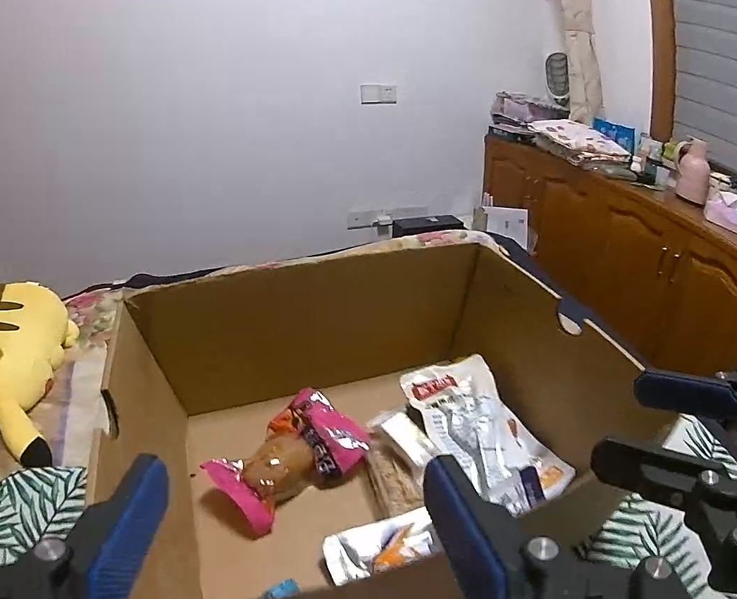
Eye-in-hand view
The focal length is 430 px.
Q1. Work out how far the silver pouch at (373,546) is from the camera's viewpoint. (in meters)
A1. The camera is 0.237 m from the silver pouch at (373,546).

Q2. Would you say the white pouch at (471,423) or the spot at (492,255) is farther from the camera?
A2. The spot at (492,255), by depth.

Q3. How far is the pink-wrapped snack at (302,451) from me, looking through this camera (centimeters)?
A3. The pink-wrapped snack at (302,451) sits about 29.2 cm away.

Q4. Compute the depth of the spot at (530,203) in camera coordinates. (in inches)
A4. I'd say 75.7 in.

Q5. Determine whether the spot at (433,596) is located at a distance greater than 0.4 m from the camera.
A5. no

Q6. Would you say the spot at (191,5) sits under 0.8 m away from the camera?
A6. no

